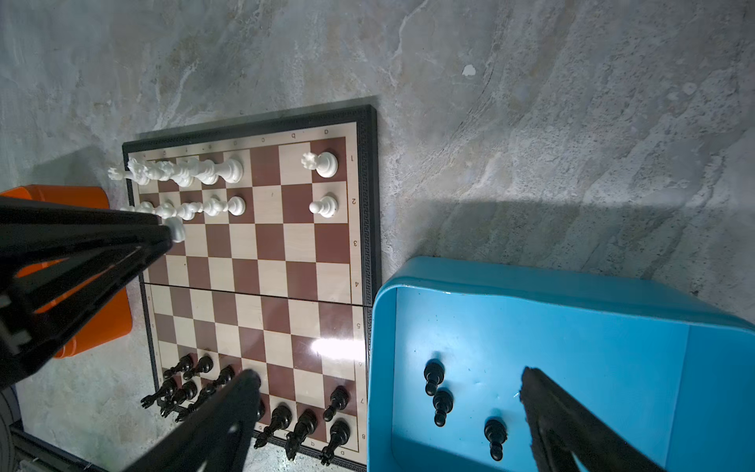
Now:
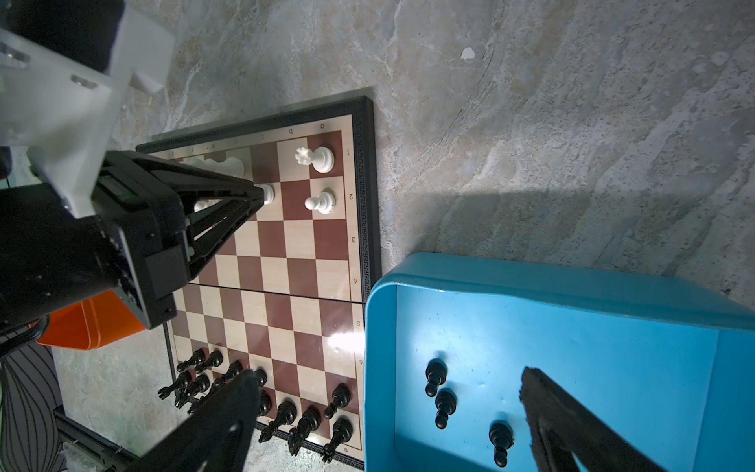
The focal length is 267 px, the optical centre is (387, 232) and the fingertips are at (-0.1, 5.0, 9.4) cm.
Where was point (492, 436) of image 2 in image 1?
[487, 432]
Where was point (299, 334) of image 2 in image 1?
[297, 337]
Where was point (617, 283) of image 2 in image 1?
[603, 285]
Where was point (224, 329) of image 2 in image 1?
[216, 333]
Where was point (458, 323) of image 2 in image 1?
[456, 324]
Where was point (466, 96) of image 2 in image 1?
[467, 109]
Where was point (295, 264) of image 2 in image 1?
[294, 267]
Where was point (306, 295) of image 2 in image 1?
[305, 298]
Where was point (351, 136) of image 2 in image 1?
[355, 142]
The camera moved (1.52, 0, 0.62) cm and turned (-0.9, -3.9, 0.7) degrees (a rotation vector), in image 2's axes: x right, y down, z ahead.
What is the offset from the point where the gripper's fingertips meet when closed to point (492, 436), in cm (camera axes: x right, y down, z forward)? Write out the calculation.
Same point in image 1: (487, 432)
Lens distortion: small, but non-square pixels can throw off triangulation
Estimated depth ≈ 18.8 cm
Right of the camera ≈ 7.4 cm
Down from the camera ≈ 13.5 cm
From the fingertips = (right, down, depth) − fingertips = (7.4, 13.5, 18.8) − (-0.1, 5.0, 9.4) = (7.5, 8.5, 9.4) cm
If I closed now, would that point be between the fingertips? no
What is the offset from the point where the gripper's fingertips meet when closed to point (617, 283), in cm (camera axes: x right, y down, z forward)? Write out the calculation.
Same point in image 1: (603, 285)
Lens distortion: small
With the camera's turn undone = (603, 285) rotated by (0.9, 3.9, -0.7) degrees = (635, 281)
Disparity in x = 635 − 617 = 18 px
Pixels from centre = 635 − 387 = 248 px
Depth = (focal length × move right − pixels from centre × move ahead) / disparity = (267 × 1.52 − 248 × 0.62) / 18 = (405.84 − 153.76) / 18 = 252.08 / 18 = 14.0 cm
Right of the camera ≈ 12.0 cm
Down from the camera ≈ 2.5 cm
From the fingertips = (right, down, depth) − fingertips = (12.0, 2.5, 14.0) − (-0.1, 5.0, 9.4) = (12.1, -2.5, 4.6) cm
If I closed now, would that point be between the fingertips? no
